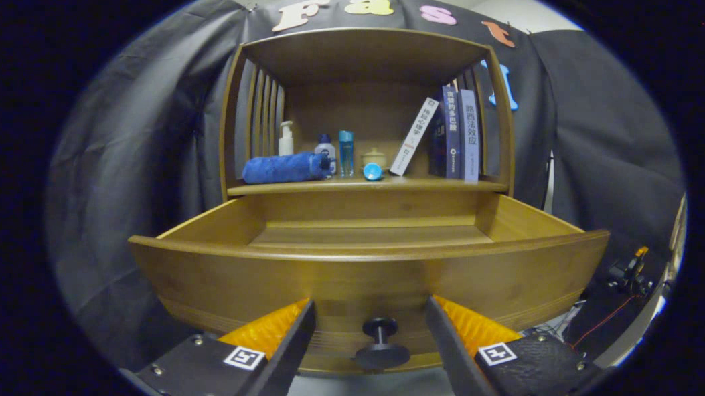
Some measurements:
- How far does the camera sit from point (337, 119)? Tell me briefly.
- 0.669 meters from the camera.
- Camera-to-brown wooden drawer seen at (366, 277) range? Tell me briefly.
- Depth: 0.135 meters.
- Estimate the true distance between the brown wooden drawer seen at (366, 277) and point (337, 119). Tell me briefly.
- 0.643 meters or so.
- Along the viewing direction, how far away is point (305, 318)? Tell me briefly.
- Its depth is about 0.116 meters.
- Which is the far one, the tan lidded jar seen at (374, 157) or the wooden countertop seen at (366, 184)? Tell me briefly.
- The more distant is the tan lidded jar.
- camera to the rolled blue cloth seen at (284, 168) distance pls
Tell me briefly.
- I'd say 0.401 meters.
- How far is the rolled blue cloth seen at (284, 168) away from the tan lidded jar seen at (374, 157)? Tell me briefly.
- The distance is about 0.272 meters.
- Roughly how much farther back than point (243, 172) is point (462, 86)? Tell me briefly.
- Approximately 0.081 meters.
